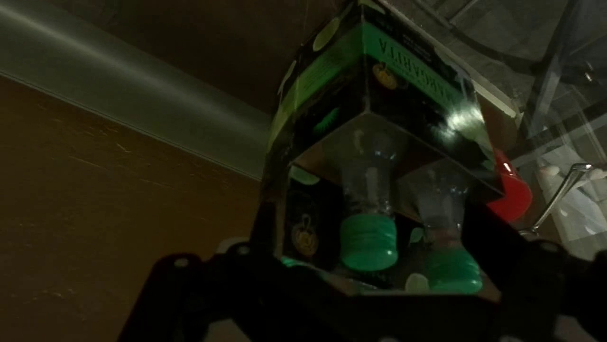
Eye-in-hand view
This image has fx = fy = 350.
From where the camera is, is pixel (76, 326) the more distant one compared to pixel (532, 137)? Write 1 for yes and 0 for no. -> 0
Who's closer to the camera, pixel (34, 29) or pixel (349, 134)? -> pixel (349, 134)
Depth reading at pixel (225, 59)? A rough figure will do. -> roughly 292 mm
How far from the camera would you say pixel (10, 225) is? A rough figure will do. -> roughly 285 mm
